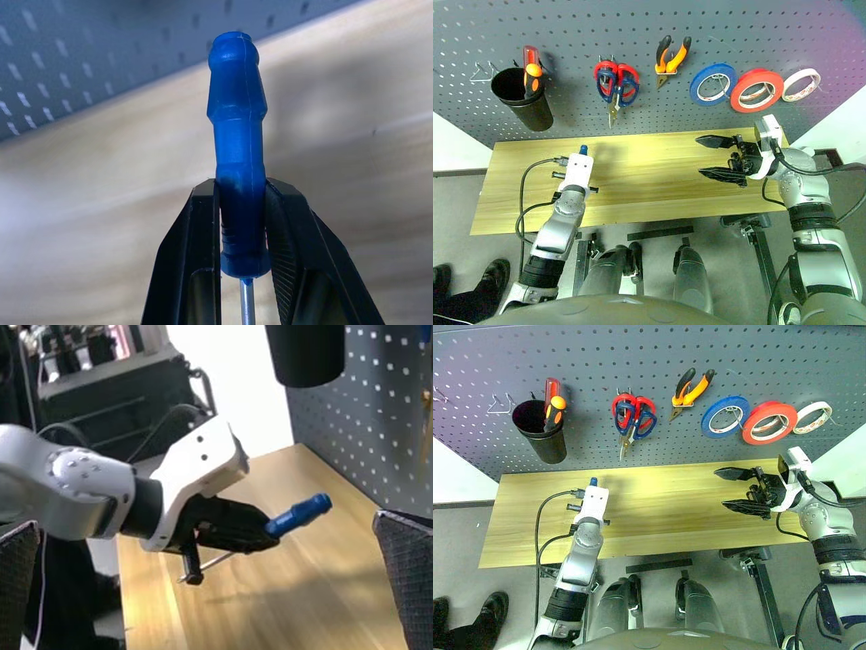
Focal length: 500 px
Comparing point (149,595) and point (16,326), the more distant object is point (16,326).
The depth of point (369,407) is 52.1cm.
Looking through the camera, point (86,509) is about 35.0cm away.
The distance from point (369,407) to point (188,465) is 23.5cm.
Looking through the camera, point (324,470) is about 66.2cm away.
